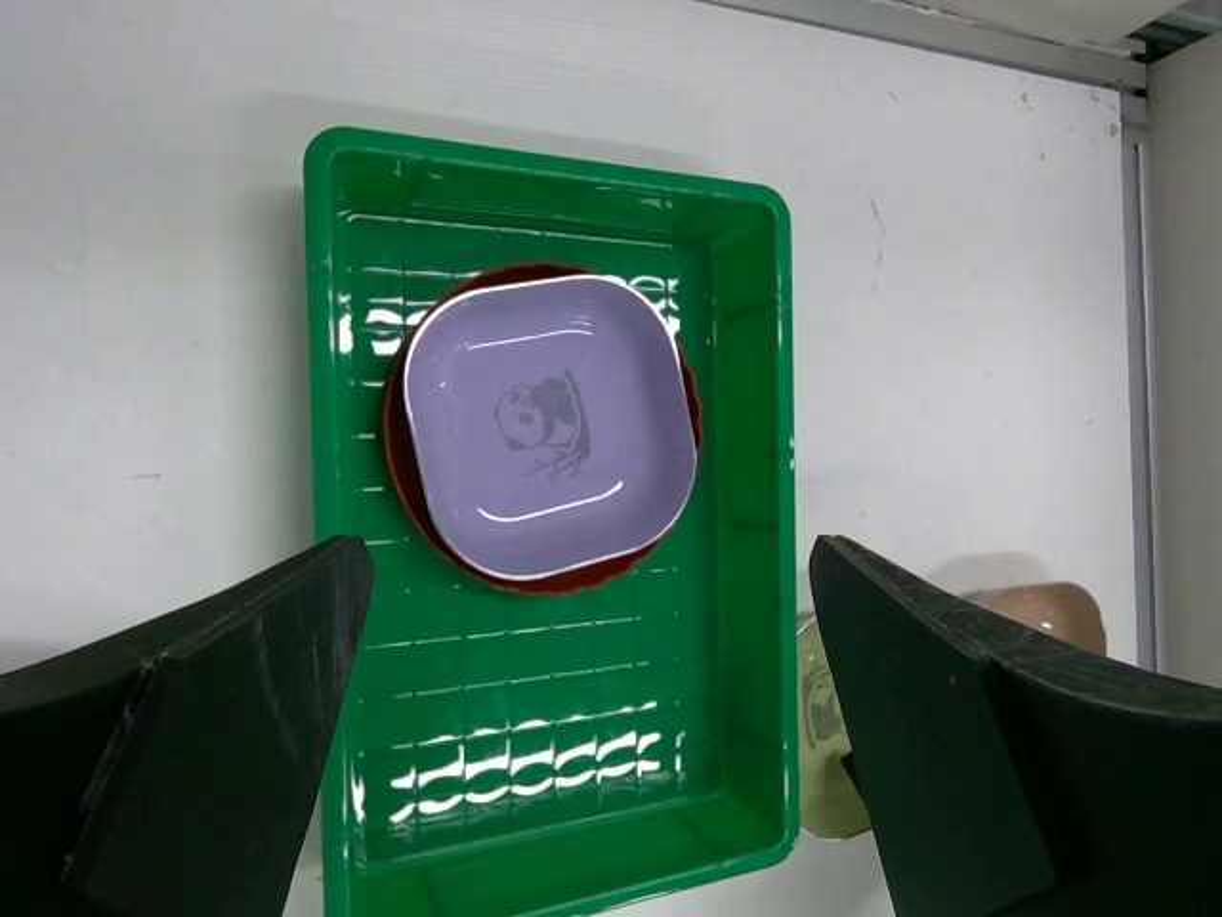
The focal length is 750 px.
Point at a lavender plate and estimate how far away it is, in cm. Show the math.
Location: (545, 400)
Edge pixels: (522, 284), (579, 567)
Apparent span = √((579 - 522)² + (567 - 284)²) = 289 px
Actual span ≈ 14.3 cm
Distance = focal length × actual span / apparent span = 750 × 14.3 / 289 = 37.1 cm
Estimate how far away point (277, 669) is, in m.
0.110
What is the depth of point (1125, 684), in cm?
7.5
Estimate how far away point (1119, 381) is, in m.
0.606
